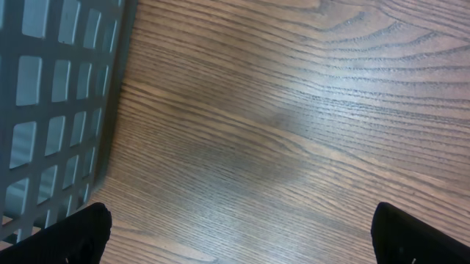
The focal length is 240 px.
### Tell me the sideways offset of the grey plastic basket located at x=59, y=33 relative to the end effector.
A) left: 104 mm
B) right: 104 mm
A

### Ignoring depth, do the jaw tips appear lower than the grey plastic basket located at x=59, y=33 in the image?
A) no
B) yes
B

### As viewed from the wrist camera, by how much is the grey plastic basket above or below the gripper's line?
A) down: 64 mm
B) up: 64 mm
B

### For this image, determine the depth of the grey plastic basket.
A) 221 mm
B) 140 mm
B

